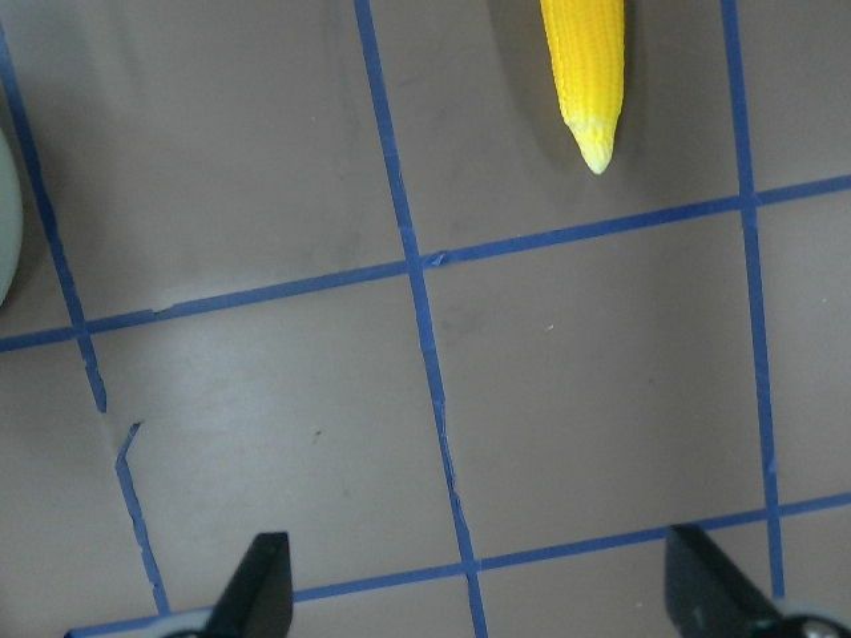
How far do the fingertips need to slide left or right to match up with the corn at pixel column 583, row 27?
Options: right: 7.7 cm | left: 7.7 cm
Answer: right: 7.7 cm
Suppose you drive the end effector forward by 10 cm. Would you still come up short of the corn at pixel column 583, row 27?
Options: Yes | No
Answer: Yes
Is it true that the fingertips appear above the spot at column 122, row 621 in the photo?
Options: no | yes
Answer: yes
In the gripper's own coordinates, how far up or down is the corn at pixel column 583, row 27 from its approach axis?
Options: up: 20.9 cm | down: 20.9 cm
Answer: up: 20.9 cm
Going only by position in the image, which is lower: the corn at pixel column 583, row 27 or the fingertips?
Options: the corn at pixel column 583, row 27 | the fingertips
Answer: the fingertips
